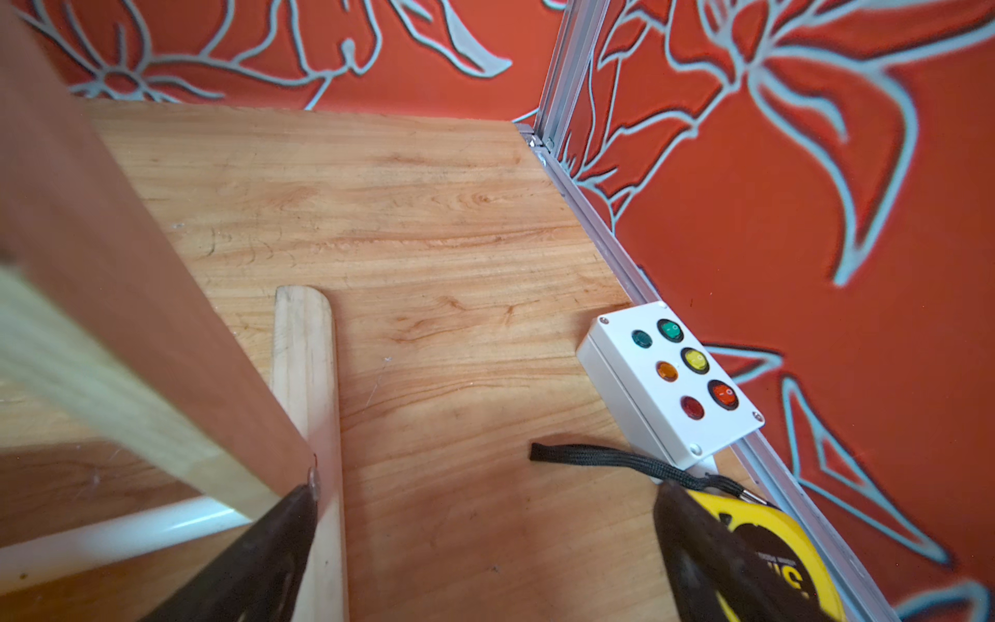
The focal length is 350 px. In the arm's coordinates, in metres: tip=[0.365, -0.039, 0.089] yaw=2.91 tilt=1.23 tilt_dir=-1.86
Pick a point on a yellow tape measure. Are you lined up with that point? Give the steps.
Yellow tape measure: at (768, 529)
Spot straight below the gripper: (457, 558)
Gap right in the image ≈ 0.143 m
Gap up in the image ≈ 0.013 m
Image right, in the arm's axes = (cos(yaw), sin(yaw)) = (cos(2.91), sin(2.91)) = (-0.973, 0.230)
Image up, in the arm's axes = (-sin(yaw), cos(yaw)) = (-0.230, -0.973)
Move = gap right × image right + gap up × image up = 0.143 × (-0.973, 0.230) + 0.013 × (-0.230, -0.973) = (-0.142, 0.020) m
Target = tip + move = (0.365, -0.039) + (-0.142, 0.020) = (0.223, -0.019) m
Distance to move = √((-0.142)² + 0.020²) = 0.143 m
Lined up (within 0.02 m)? 0.143 ≥ 0.02, so no
